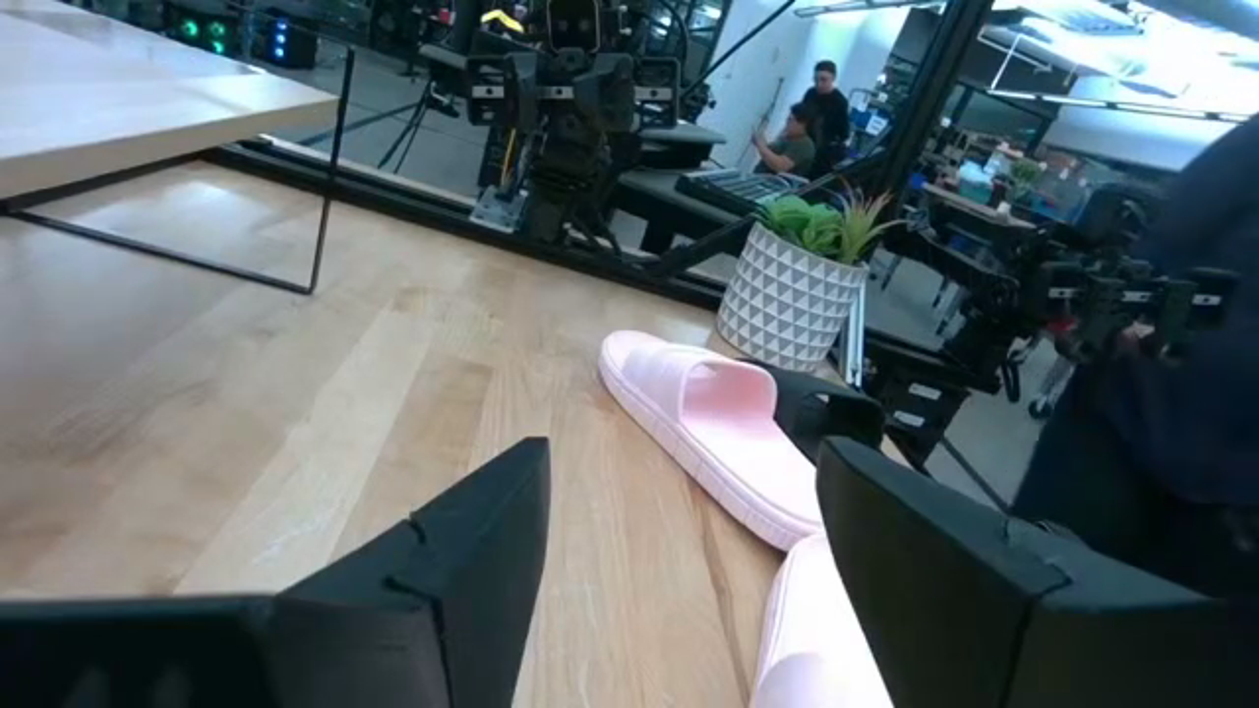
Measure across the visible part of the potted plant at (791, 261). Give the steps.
Real span: about 12.4 cm
Edge pixels: (748, 240), (857, 294)
Span in the image = sqrt((857 - 748)^2 + (294 - 240)^2) = 122 px
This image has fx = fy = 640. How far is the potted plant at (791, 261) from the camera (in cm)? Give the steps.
Depth = focal length * real span / span in the image = 640 * 12.4 / 122 = 65.0 cm
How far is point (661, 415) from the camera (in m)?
0.44
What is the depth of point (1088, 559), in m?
0.07
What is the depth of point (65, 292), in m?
0.38
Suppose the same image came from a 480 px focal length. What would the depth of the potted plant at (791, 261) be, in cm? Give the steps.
Depth = focal length * real span / span in the image = 480 * 12.4 / 122 = 48.8 cm
